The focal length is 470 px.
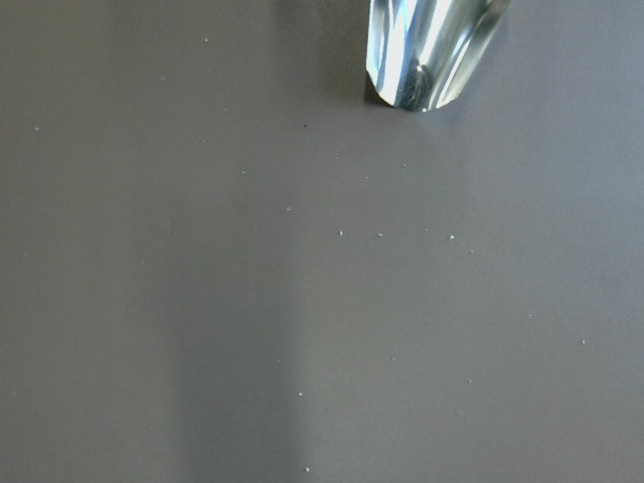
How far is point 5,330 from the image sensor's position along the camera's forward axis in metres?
0.349

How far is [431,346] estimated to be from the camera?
34.0cm

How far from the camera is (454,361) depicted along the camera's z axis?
34.0 centimetres

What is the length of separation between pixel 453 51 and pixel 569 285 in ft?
0.609

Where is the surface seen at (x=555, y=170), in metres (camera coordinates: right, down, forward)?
(0.169, -0.050, 0.337)

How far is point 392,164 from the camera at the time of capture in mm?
341

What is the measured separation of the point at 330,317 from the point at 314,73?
0.590 feet

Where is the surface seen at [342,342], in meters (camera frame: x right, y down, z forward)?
(0.014, 0.075, 0.342)

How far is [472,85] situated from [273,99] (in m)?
0.146

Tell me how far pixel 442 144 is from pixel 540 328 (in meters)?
0.152

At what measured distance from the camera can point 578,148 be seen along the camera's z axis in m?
0.336

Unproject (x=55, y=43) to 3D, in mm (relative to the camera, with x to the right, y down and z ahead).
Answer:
(-201, -147, 348)

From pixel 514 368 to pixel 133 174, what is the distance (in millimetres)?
315

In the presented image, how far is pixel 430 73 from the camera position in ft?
1.060

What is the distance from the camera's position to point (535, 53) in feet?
1.106

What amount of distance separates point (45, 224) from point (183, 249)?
4.17 inches

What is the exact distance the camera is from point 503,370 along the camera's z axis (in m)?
0.339

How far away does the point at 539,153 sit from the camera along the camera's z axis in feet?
1.107
